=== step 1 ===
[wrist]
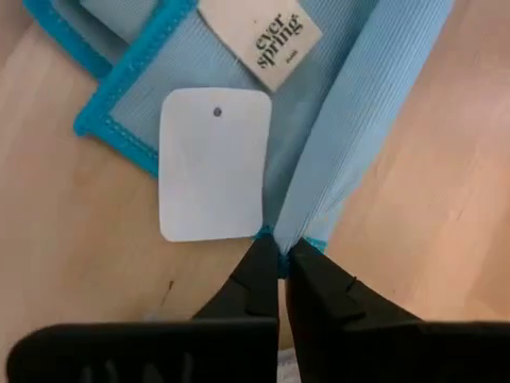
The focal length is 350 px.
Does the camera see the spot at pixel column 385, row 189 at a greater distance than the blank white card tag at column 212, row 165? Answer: yes
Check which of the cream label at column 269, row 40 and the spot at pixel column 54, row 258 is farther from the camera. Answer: the cream label at column 269, row 40
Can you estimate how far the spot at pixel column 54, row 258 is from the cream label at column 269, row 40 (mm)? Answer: 99 millimeters
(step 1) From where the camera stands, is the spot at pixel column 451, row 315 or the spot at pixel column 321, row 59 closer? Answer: the spot at pixel column 321, row 59
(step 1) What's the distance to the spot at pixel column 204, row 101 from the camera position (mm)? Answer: 114 millimeters
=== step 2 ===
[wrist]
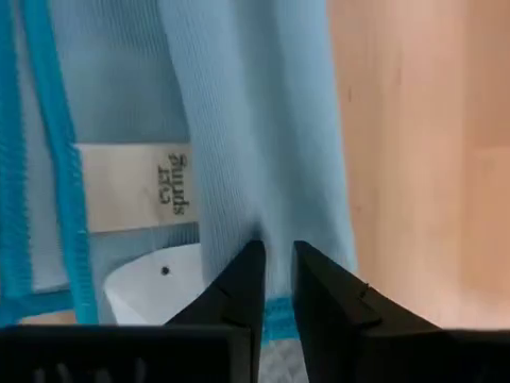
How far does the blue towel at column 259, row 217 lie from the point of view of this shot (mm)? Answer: 113 millimeters
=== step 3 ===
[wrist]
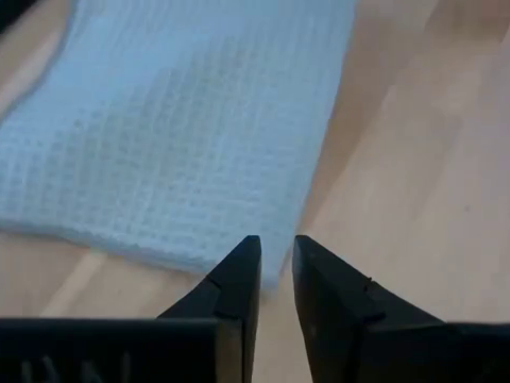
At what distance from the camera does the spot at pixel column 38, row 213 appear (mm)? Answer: 181 millimeters
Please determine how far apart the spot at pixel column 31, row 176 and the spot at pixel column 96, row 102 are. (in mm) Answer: 54 millimeters
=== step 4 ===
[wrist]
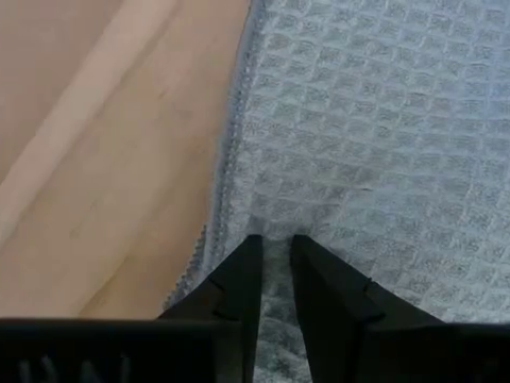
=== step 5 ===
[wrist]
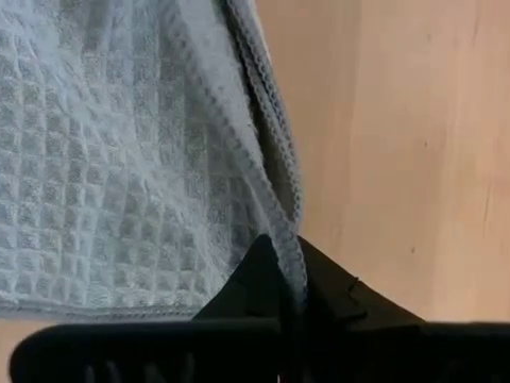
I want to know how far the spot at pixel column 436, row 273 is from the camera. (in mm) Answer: 162 millimeters
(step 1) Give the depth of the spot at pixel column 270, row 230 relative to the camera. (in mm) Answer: 129 millimeters
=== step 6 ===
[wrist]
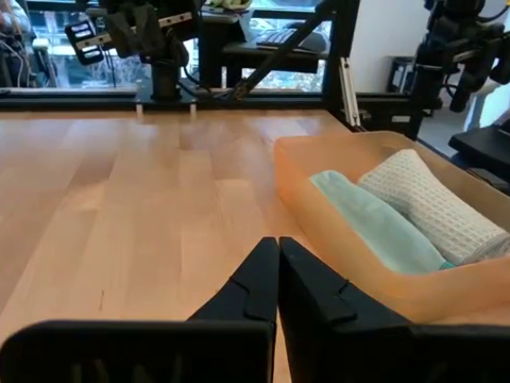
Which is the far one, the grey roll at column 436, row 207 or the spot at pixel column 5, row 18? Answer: the spot at pixel column 5, row 18
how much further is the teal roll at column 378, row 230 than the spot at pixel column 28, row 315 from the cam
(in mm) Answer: 78 millimeters
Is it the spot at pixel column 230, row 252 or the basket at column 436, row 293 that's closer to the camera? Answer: the basket at column 436, row 293
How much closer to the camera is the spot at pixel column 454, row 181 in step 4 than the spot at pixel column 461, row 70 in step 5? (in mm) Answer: 46 millimeters
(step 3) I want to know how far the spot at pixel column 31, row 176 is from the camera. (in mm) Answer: 183 millimeters
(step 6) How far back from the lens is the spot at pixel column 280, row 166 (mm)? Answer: 435 millimeters
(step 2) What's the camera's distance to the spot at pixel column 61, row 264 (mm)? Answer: 105 millimeters
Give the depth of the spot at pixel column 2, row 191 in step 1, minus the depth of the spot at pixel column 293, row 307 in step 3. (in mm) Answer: -83 millimeters
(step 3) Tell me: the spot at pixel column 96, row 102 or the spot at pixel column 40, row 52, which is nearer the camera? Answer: the spot at pixel column 96, row 102
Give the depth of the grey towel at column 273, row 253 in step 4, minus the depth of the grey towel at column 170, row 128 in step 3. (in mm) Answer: -89 millimeters
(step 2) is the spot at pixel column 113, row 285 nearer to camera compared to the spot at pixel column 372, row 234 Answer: yes
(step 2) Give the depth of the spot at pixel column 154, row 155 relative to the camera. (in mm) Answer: 108 millimeters
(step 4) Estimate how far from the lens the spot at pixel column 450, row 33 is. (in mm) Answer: 116 millimeters
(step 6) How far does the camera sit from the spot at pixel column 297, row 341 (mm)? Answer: 79 millimeters
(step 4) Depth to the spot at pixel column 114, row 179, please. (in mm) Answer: 107 millimeters
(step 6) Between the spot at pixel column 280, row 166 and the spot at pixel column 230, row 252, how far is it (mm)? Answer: 141 millimeters
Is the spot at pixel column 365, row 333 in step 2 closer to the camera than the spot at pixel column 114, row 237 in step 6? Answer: yes
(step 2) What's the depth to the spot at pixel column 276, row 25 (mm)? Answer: 116 millimeters
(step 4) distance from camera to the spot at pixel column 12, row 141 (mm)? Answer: 105 millimeters
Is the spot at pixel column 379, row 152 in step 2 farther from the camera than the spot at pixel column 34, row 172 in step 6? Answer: no
